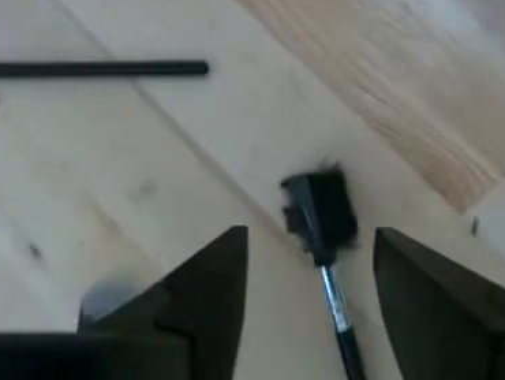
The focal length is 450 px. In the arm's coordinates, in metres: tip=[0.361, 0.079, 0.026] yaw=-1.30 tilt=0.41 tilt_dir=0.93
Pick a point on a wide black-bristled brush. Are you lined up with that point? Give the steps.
Wide black-bristled brush: pixel (322, 233)
Going straight down, the gripper lands at: (330, 226)
Error right in the image ≈ -0.003 m
Error up in the image ≈ -0.002 m
Image right, in the arm's axes = (cos(yaw), sin(yaw)) = (cos(-1.30), sin(-1.30)) = (0.267, -0.964)
Image up, in the arm's axes = (-sin(yaw), cos(yaw)) = (0.964, 0.267)
Move = error right * image right + error up * image up = -0.003 * (0.267, -0.964) + (-0.002) * (0.964, 0.267) = (-0.003, 0.002) m
New position = tip + move = (0.361, 0.079) + (-0.003, 0.002) = (0.358, 0.081) m
Distance to move = sqrt((-0.003)^2 + 0.002^2) = 0.004 m
Lined up (within 0.02 m)? 0.004 < 0.02, so yes
